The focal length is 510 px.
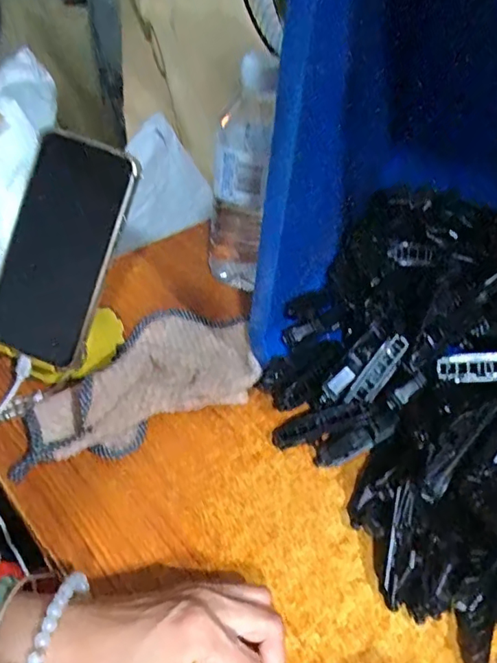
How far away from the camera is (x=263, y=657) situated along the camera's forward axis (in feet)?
0.924

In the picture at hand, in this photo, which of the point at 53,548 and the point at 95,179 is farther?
the point at 95,179

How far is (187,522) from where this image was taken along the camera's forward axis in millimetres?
354

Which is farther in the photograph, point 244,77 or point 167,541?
point 244,77

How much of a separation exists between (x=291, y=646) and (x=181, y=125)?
1.079m

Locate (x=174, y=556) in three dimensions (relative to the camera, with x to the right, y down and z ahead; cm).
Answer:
(-4.9, 14.8, 33.8)

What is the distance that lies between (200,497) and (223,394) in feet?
0.264

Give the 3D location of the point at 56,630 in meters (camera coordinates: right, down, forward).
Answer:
(-0.097, 0.151, 0.259)

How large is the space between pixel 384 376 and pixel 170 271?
0.845 feet

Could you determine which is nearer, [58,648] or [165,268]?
[58,648]

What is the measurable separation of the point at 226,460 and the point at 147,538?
8.0cm

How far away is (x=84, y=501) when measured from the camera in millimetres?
358

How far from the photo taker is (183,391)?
0.383 m

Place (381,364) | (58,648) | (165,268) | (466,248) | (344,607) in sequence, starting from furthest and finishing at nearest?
(165,268) → (466,248) → (381,364) → (344,607) → (58,648)

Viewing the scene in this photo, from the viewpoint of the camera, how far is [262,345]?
1.418ft

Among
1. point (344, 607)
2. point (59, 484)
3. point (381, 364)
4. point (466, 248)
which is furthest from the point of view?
point (466, 248)

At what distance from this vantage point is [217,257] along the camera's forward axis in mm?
533

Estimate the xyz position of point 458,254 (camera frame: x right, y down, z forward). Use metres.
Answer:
(0.203, -0.074, 0.495)

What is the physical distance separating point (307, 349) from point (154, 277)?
199 mm

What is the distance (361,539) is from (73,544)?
0.638 ft

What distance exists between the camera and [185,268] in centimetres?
55.2

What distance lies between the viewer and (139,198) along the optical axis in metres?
0.711

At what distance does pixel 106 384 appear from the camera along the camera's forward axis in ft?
1.238
